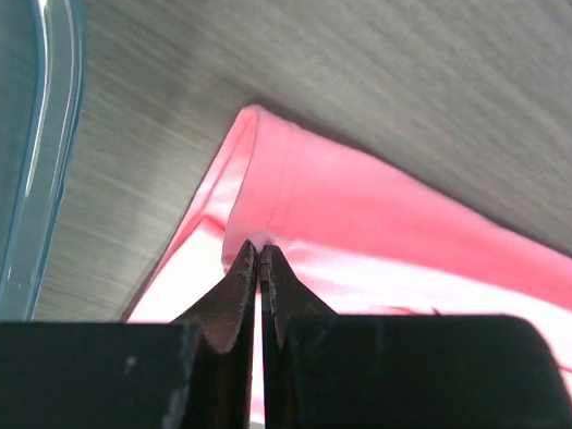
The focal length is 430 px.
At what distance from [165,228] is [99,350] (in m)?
0.193

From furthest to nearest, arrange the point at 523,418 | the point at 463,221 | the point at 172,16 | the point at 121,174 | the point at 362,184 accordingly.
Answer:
the point at 463,221 → the point at 362,184 → the point at 121,174 → the point at 172,16 → the point at 523,418

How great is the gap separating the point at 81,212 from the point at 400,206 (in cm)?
16.7

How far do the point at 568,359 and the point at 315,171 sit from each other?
10.60 inches

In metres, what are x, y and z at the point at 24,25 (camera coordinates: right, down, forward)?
(-0.105, -0.076, 0.163)

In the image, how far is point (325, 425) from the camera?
0.109 ft

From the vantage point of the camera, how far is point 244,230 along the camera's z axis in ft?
0.722

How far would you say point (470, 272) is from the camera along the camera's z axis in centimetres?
26.7

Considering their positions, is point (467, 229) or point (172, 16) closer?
point (172, 16)

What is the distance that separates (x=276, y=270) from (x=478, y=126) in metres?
0.169

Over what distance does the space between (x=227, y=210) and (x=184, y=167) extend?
3.0 centimetres

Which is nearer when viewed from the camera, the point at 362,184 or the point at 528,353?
the point at 528,353

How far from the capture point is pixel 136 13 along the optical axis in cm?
17.1

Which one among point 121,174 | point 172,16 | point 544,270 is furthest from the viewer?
point 544,270

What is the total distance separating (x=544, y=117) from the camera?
0.236m

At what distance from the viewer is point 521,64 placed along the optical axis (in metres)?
0.219

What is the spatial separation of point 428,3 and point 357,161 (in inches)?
3.15

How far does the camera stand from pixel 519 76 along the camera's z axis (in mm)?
221

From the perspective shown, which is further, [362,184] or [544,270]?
[544,270]

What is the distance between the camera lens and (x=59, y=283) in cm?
22.2

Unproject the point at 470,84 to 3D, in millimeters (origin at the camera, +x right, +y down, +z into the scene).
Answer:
(94, -66, 218)

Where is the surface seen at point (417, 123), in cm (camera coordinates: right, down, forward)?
(6.8, -4.7, 22.1)

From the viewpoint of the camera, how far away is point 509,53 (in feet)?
0.704
